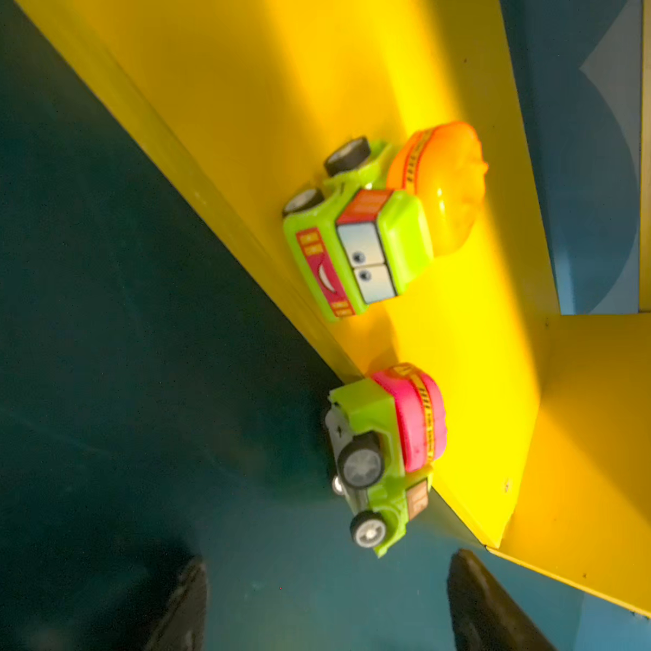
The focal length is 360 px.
### In the gripper frame, how far must I translate up or down so I'm aligned with the orange-topped green car at (390,213), in inches?
Up: 3.1 inches

### what's the forward distance to the orange-topped green car at (390,213) from the fingertips along the gripper's axis
Give it in inches.
0.7 inches

### how much left or right till im lined up with the orange-topped green car at (390,213)
Give it in inches.
Right: 0.5 inches

